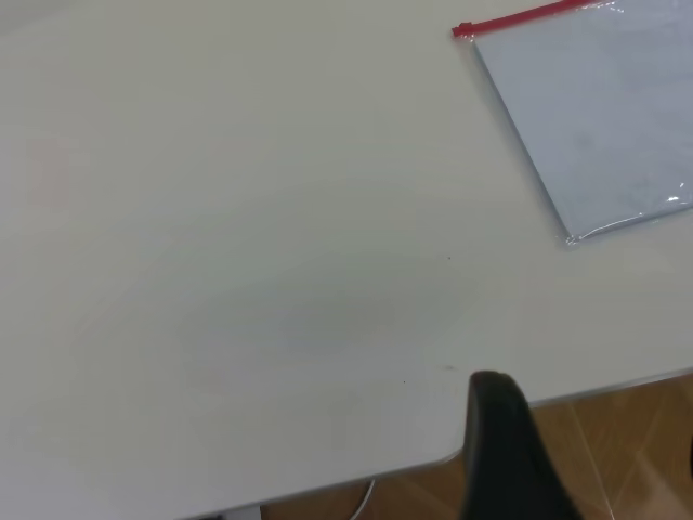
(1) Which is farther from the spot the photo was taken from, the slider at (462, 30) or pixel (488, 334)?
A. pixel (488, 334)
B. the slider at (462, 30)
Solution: B
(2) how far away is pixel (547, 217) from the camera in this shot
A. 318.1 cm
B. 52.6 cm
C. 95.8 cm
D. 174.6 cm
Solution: B
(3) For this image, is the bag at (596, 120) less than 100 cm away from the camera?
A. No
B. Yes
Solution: B
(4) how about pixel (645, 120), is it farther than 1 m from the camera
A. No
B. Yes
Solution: A
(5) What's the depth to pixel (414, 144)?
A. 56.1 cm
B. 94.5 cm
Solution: A
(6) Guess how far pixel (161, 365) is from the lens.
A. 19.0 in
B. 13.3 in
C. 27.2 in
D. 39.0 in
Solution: A
